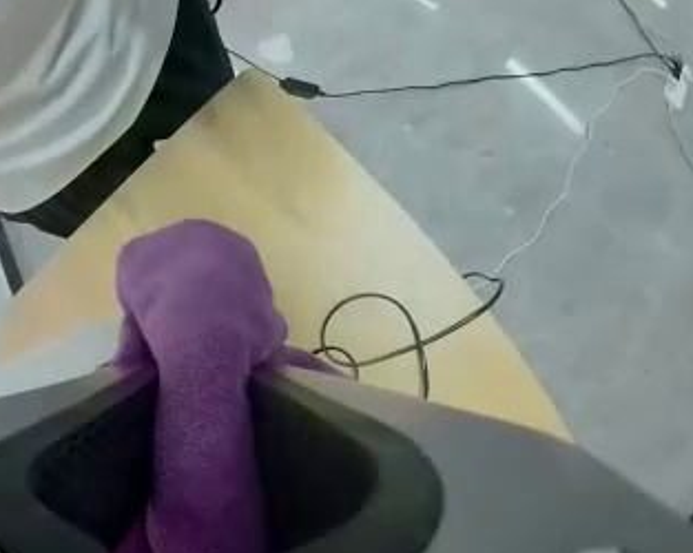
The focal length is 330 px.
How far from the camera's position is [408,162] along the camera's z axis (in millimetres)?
1068

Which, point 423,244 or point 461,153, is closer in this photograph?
point 423,244

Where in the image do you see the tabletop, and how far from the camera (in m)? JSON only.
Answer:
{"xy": [346, 211], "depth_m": 0.362}

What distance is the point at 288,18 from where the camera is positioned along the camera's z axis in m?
1.044

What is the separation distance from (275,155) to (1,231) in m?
1.868

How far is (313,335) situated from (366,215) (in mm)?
138

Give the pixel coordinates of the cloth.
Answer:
(198, 377)

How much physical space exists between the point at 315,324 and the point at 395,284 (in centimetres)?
9.2

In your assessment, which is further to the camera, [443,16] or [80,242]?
[443,16]

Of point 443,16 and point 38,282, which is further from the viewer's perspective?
point 443,16

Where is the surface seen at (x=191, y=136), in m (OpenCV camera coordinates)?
(-0.181, -0.171, 0.353)

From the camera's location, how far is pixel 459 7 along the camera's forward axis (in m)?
1.042

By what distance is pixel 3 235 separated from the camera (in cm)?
112.7

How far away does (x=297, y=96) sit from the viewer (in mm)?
1055

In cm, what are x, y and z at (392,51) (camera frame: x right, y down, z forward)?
(21.4, -74.9, 105.0)

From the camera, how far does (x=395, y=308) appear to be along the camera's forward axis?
1.212ft

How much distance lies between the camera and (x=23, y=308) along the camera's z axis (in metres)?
0.370

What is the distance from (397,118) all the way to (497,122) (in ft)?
1.074

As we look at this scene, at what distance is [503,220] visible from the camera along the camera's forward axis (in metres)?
1.076
